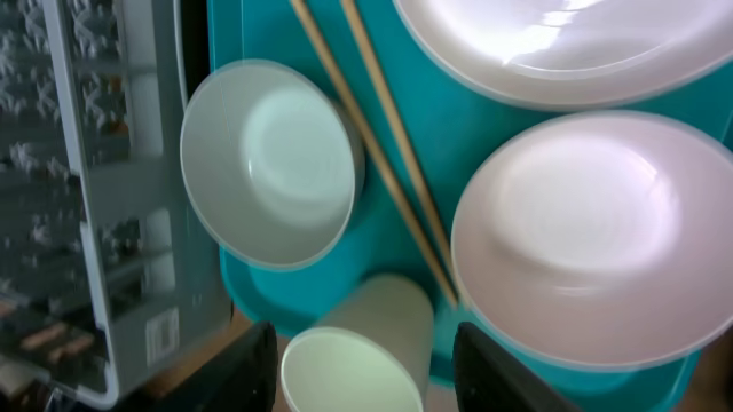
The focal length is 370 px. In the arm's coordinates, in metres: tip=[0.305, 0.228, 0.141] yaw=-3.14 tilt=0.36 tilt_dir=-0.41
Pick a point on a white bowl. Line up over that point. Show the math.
White bowl: at (273, 155)
Where the gripper would land: (444, 198)
Error right in the picture ~ -0.120 m
Error up in the picture ~ 0.020 m
Picture right, in the arm's axes = (cos(yaw), sin(yaw)) = (cos(-3.14), sin(-3.14)) = (-1.000, -0.002)
Picture up, in the arm's axes = (-sin(yaw), cos(yaw)) = (0.002, -1.000)
Move = error right * picture right + error up * picture up = -0.120 * (-1.000, -0.002) + 0.020 * (0.002, -1.000) = (0.120, -0.020) m
Target = tip + move = (0.305, 0.228) + (0.120, -0.020) = (0.425, 0.208) m
Distance to move = sqrt(0.120**2 + (-0.020)**2) = 0.122 m
Already lined up (within 0.02 m)? 0.122 >= 0.02, so no
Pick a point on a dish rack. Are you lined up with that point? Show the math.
Dish rack: at (116, 301)
Where the gripper would land: (444, 198)
Error right in the picture ~ -0.180 m
Error up in the picture ~ -0.060 m
Picture right, in the arm's axes = (cos(yaw), sin(yaw)) = (cos(-3.14), sin(-3.14)) = (-1.000, -0.002)
Picture up, in the arm's axes = (-sin(yaw), cos(yaw)) = (0.002, -1.000)
Move = error right * picture right + error up * picture up = -0.180 * (-1.000, -0.002) + (-0.060) * (0.002, -1.000) = (0.180, 0.060) m
Target = tip + move = (0.305, 0.228) + (0.180, 0.060) = (0.485, 0.288) m
Distance to move = sqrt(0.180**2 + 0.060**2) = 0.190 m
Lined up (within 0.02 m)? 0.190 >= 0.02, so no
